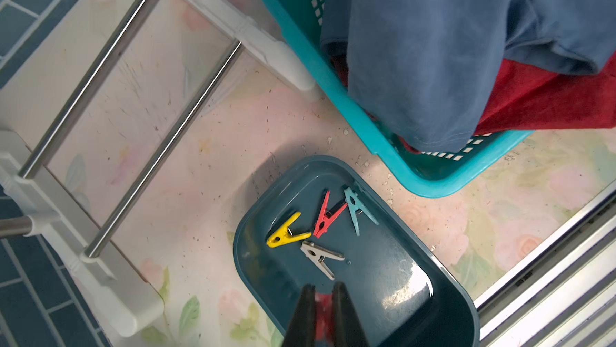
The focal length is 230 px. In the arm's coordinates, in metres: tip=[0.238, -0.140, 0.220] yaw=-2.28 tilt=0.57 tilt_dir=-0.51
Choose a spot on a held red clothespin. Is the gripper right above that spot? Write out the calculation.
Held red clothespin: pixel (324, 312)
Going straight down, the gripper lands at: (344, 212)
Gap right in the image: about 0.001 m
Gap up in the image: about -0.003 m
Image right, in the arm's axes = (cos(yaw), sin(yaw)) = (cos(-2.28), sin(-2.28)) = (-0.651, -0.759)
Image up, in the arm's axes = (-sin(yaw), cos(yaw)) = (0.759, -0.651)
Move = gap right * image right + gap up * image up = 0.001 * (-0.651, -0.759) + (-0.003) * (0.759, -0.651) = (-0.003, 0.001) m
Target = tip + move = (0.238, -0.140) + (-0.003, 0.001) = (0.235, -0.139) m
Length of the move = sqrt((-0.003)^2 + 0.001^2) = 0.003 m
Lined up (within 0.02 m)? 0.003 < 0.02, so yes
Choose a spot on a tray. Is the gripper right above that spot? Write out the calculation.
Tray: pixel (394, 277)
Going straight down, the gripper lands at: (344, 212)
Gap right in the image: about 0.059 m
Gap up in the image: about -0.072 m
Image right, in the arm's axes = (cos(yaw), sin(yaw)) = (cos(-2.28), sin(-2.28)) = (-0.651, -0.759)
Image up, in the arm's axes = (-sin(yaw), cos(yaw)) = (0.759, -0.651)
Move = gap right * image right + gap up * image up = 0.059 * (-0.651, -0.759) + (-0.072) * (0.759, -0.651) = (-0.093, 0.002) m
Target = tip + move = (0.238, -0.140) + (-0.093, 0.002) = (0.145, -0.138) m
Length of the move = sqrt((-0.093)^2 + 0.002^2) = 0.093 m
Lined up (within 0.02 m)? 0.093 >= 0.02, so no
